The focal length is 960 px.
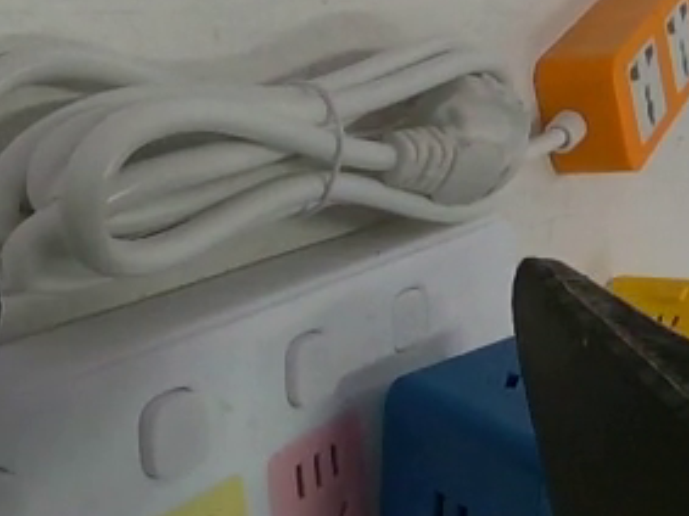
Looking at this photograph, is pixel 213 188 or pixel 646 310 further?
pixel 646 310

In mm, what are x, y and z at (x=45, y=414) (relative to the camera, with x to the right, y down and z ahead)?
(-49, 26, 157)

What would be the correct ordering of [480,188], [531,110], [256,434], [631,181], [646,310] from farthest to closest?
[631,181] > [646,310] > [531,110] > [480,188] > [256,434]

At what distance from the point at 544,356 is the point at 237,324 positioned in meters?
0.075

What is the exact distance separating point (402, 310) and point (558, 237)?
0.168 m

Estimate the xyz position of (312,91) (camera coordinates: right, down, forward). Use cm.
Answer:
(-0.7, -3.8, 21.7)

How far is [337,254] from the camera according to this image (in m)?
0.241

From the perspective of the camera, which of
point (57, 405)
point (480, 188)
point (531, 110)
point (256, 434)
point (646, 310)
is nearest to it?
point (57, 405)

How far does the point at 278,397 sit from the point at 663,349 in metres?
0.109

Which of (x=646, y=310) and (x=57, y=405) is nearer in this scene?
(x=57, y=405)

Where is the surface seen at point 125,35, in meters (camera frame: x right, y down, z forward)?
(-0.048, -0.049, 0.204)

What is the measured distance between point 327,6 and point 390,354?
9.8 cm

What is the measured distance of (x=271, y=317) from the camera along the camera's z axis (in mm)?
201

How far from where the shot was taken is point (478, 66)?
0.856 ft

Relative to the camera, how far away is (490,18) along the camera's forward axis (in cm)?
33.7

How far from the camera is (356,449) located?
0.226 meters

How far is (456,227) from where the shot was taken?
0.876 ft

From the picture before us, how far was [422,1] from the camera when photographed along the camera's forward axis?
30.1cm

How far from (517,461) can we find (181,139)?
92 mm

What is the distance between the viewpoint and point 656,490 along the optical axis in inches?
3.85

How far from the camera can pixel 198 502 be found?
0.185 meters

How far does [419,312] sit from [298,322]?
0.047 meters
